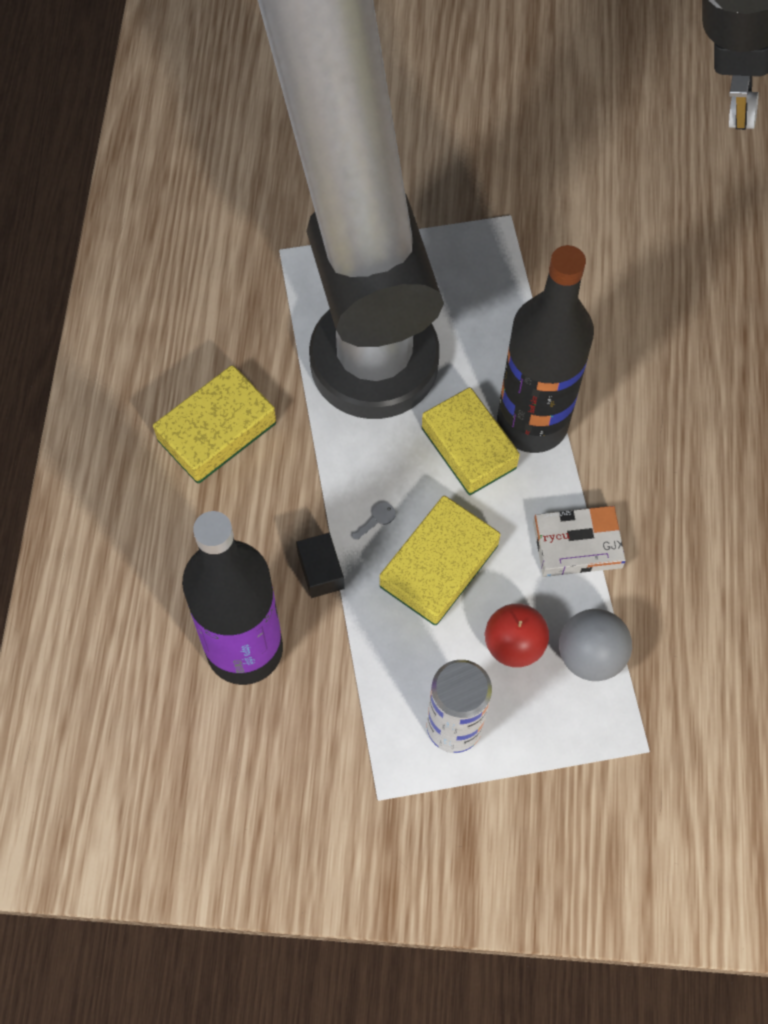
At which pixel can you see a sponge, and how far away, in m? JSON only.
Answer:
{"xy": [215, 424], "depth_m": 1.462}

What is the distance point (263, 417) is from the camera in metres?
1.467

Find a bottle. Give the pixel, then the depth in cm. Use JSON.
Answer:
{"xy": [547, 358], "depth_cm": 131.4}

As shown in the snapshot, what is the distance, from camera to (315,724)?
137.5 cm

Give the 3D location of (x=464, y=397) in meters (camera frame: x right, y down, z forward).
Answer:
(0.083, -0.118, 1.475)

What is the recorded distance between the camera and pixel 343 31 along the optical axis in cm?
100.5

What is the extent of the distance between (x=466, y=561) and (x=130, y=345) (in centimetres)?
44.0

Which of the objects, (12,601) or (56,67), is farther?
(56,67)

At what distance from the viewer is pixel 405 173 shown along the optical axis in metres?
1.631

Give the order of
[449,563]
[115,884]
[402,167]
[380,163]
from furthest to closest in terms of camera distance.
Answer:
1. [402,167]
2. [449,563]
3. [115,884]
4. [380,163]

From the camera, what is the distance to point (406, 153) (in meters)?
1.642

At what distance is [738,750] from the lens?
136.7 cm

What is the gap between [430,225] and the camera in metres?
1.603

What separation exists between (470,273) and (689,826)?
0.633 m

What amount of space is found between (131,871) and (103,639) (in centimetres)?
22.8

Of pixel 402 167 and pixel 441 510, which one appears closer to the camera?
pixel 441 510

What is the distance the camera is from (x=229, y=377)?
4.867 ft

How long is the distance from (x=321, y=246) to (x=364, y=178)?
183 mm

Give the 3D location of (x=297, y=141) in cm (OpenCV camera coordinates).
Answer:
(-7.0, -29.8, 115.5)
